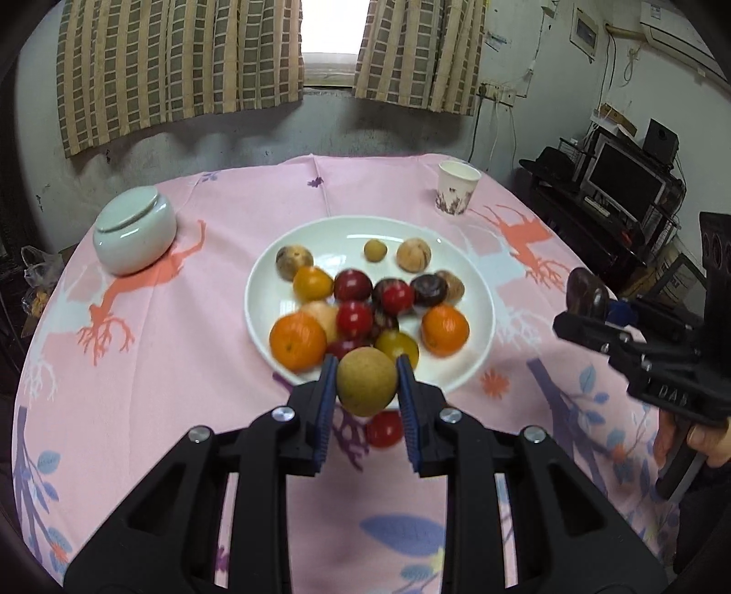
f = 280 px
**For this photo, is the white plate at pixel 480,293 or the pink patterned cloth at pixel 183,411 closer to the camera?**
The pink patterned cloth

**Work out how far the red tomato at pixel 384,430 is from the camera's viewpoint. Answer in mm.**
190 millimeters

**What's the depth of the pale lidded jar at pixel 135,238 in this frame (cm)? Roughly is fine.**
26 centimeters

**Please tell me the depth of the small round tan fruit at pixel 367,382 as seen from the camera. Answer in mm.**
101 millimeters

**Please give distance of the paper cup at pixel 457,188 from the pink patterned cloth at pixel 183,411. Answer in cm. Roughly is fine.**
46 centimeters

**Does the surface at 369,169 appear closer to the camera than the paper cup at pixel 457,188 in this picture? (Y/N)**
N

